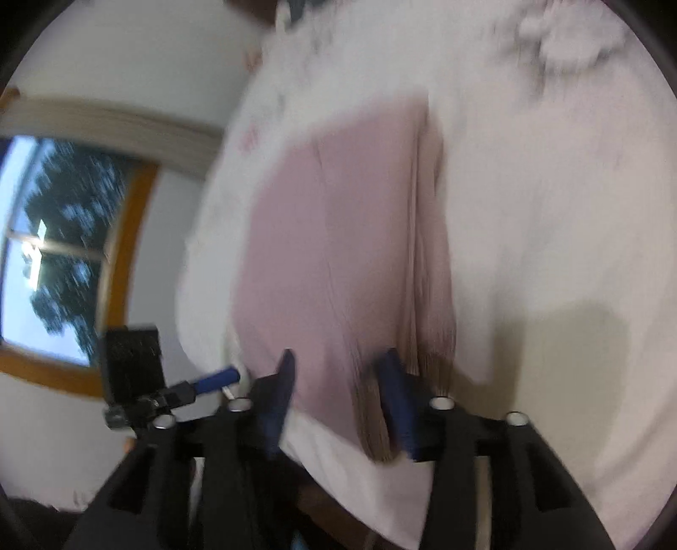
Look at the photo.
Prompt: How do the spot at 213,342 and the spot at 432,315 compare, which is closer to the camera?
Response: the spot at 432,315

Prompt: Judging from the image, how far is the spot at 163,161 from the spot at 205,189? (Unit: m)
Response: 0.327 metres

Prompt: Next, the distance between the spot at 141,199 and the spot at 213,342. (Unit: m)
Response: 1.181 metres

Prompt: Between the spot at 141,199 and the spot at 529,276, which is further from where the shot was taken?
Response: the spot at 141,199

